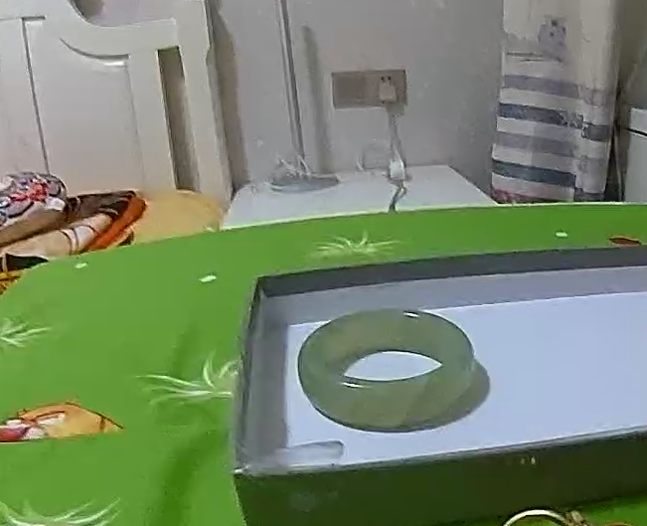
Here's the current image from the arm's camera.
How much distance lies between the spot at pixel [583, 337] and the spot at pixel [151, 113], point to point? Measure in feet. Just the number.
4.2
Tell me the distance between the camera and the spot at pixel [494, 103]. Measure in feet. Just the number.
4.8
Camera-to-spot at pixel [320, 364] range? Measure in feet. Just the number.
0.9
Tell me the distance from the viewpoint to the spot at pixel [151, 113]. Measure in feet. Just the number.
4.6
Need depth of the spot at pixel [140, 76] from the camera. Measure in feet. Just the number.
4.4
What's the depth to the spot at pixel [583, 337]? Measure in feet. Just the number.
1.0
